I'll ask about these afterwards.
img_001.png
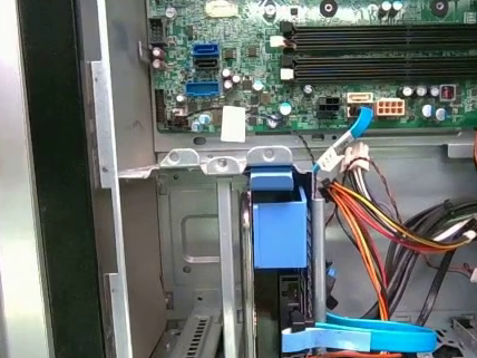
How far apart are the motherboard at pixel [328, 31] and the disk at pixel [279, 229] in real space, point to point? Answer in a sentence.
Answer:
I'd say 0.181 metres.
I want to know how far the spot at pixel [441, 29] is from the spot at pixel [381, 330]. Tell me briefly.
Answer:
Just about 0.220 metres.
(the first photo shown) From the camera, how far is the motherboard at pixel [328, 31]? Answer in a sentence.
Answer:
I'd estimate 0.303 metres.
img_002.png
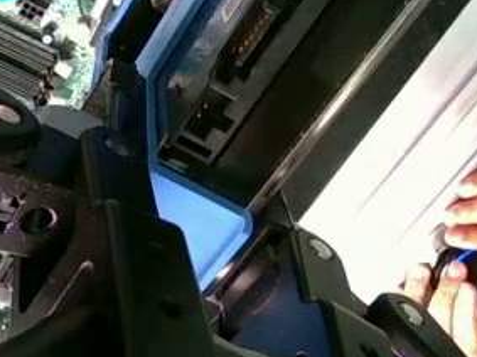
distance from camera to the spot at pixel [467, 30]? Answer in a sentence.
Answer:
Its depth is about 0.425 metres.
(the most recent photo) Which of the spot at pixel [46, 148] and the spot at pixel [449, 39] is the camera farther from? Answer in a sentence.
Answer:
The spot at pixel [449, 39], it's more distant.
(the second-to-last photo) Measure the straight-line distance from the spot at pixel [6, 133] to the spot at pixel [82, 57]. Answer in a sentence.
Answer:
I get 0.220 metres.
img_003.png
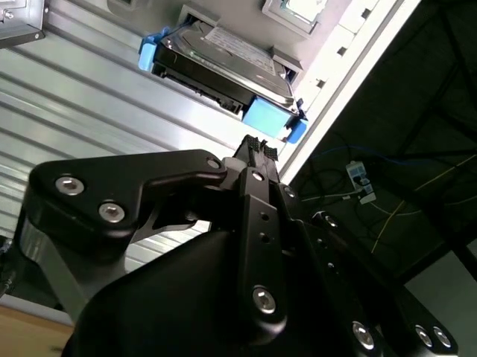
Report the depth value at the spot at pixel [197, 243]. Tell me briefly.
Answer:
Maybe 0.081 metres.
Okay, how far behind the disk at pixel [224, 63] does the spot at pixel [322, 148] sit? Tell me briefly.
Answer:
Estimated 1.091 metres.
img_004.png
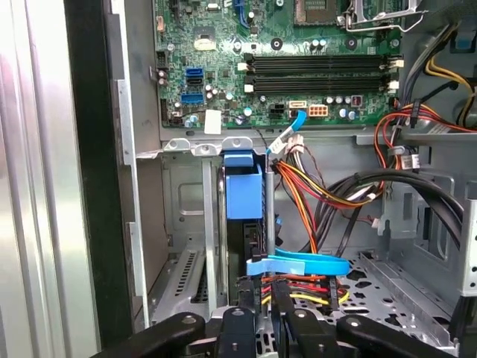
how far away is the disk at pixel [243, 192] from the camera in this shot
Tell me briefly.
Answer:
About 0.176 metres.
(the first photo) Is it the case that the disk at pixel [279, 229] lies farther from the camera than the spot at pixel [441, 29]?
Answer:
No.
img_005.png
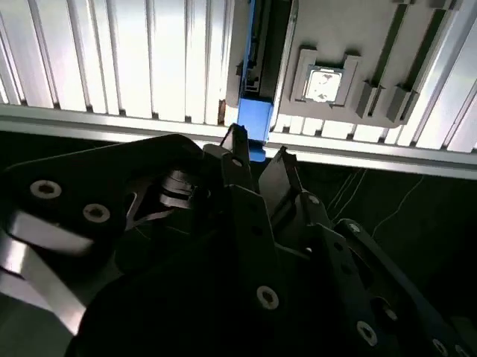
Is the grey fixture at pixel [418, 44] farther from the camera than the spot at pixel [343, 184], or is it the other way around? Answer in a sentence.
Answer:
The spot at pixel [343, 184] is more distant.
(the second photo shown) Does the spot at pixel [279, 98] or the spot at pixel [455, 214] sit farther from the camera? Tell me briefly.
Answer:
The spot at pixel [455, 214].
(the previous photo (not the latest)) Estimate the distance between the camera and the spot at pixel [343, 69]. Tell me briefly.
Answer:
Somewhere near 0.299 metres.
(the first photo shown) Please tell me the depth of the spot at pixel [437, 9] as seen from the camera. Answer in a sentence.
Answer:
It's 0.301 metres away.
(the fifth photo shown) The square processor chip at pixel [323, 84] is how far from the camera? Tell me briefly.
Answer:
About 0.308 metres from the camera.
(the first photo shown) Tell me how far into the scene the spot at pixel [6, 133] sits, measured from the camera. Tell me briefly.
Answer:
Somewhere near 0.346 metres.
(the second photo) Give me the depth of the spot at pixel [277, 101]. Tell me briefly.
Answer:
Looks like 0.134 metres.
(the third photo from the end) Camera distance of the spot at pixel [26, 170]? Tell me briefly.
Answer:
Depth: 0.422 metres.
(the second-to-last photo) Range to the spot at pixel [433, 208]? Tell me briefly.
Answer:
0.227 metres from the camera.
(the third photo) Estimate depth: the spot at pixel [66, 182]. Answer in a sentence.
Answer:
It's roughly 0.072 metres from the lens.
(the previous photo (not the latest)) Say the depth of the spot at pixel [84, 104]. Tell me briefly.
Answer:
Close to 0.151 metres.
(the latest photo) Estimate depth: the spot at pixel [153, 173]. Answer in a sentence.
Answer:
The depth is 0.096 metres.
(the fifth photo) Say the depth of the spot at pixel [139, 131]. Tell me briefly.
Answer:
Approximately 0.367 metres.
